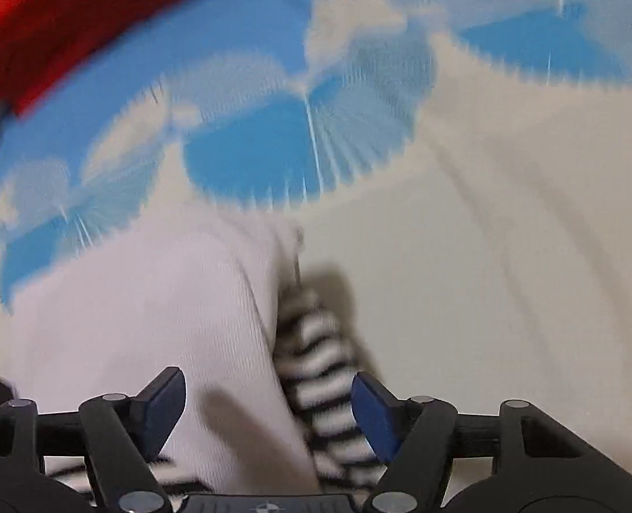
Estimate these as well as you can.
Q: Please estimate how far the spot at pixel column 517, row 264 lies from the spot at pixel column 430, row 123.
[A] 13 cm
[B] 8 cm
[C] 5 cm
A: [A] 13 cm
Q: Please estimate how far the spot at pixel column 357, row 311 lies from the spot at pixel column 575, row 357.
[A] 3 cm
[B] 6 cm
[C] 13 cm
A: [C] 13 cm
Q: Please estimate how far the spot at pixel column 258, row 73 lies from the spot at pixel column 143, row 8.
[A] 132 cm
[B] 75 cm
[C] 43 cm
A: [C] 43 cm
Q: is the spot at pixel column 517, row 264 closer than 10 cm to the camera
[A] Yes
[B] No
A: [B] No
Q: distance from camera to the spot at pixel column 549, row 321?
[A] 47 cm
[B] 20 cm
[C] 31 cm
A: [B] 20 cm
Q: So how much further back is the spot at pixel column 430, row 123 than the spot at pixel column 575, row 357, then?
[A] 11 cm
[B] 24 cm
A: [A] 11 cm
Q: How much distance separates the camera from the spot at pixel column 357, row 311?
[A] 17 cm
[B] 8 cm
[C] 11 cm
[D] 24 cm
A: [D] 24 cm
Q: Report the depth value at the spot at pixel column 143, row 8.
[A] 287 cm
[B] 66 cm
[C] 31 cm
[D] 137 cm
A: [B] 66 cm
